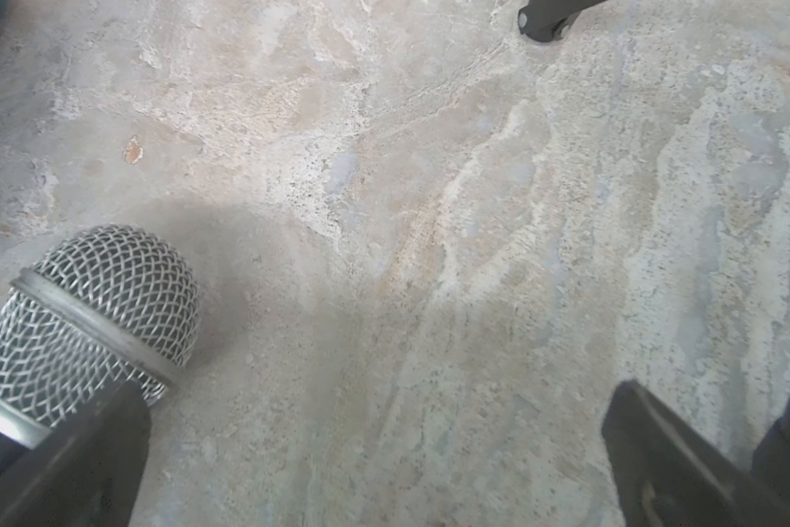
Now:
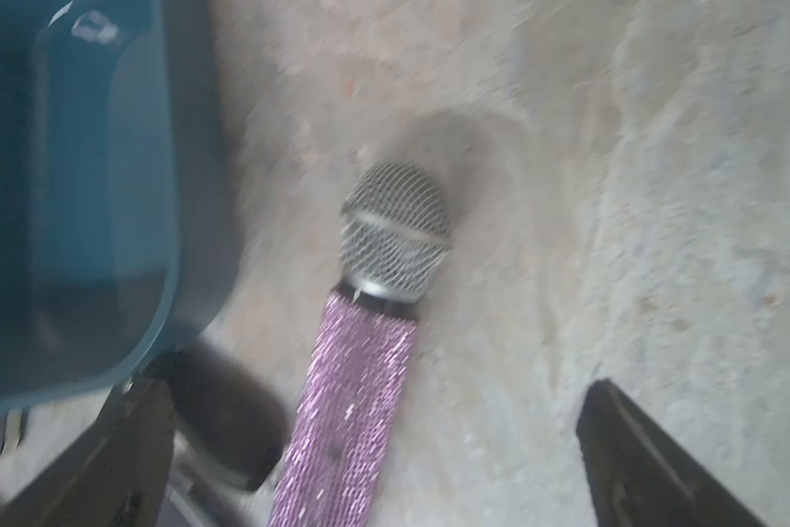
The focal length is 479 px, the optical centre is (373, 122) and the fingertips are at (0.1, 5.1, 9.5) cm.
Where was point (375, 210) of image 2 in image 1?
[71, 285]
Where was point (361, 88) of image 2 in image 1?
[146, 155]
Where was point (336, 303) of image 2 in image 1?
out of view
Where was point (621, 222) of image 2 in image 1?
[424, 397]
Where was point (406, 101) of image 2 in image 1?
[197, 183]
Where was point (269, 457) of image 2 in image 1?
out of view
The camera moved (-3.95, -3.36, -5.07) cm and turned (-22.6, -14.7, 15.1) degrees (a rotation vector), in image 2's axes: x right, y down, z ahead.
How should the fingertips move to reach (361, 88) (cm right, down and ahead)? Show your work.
Match in image 1: (146, 155)
Lens distortion: small
Corrected for the turn = (146, 155) rotated by (22.6, 14.7, -15.1) degrees = (269, 8)
Shift in x = 269 - 361 = -92 px
Pixels from centre = 269 - 373 = -104 px
Depth = (focal length × move right - pixels from centre × move ahead) / shift = (479 × (-3.95) - (-104) × (-5.07)) / (-92) = (-1892.05 - 527.28) / (-92) = -2419.33 / (-92) = 26.3 cm
Right of the camera ≈ -0.6 cm
Down from the camera ≈ -1.7 cm
Offset = (right, down, depth) - fingertips = (-0.6, -1.7, 26.3) - (0.1, 5.1, 9.5) = (-0.7, -6.8, 16.8) cm
Between the fingers? no
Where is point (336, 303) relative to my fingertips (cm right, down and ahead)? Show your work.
Match in image 1: out of view, so can't triangulate
Estimated depth ≈ 20.2 cm
Right of the camera ≈ -1.5 cm
Down from the camera ≈ 7.1 cm
Offset = (right, down, depth) - fingertips = (-1.5, 7.1, 20.2) - (0.1, 5.1, 9.5) = (-1.6, 2.0, 10.7) cm
Between the fingers? no
